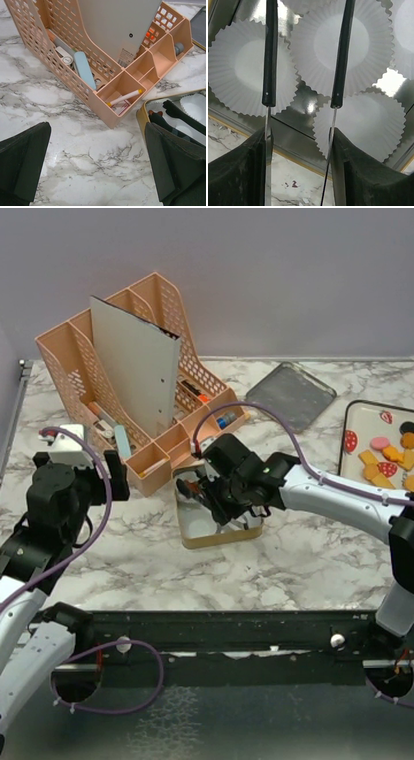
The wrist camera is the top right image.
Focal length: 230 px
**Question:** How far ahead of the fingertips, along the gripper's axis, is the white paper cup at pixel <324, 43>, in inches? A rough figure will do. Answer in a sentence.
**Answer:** The white paper cup at pixel <324, 43> lies ahead of the gripper tips, along the gripper axis, by 3 inches.

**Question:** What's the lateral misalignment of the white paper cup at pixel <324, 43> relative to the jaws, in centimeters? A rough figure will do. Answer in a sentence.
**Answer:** To line the gripper up with the white paper cup at pixel <324, 43>, it needs to move 2 centimeters right.

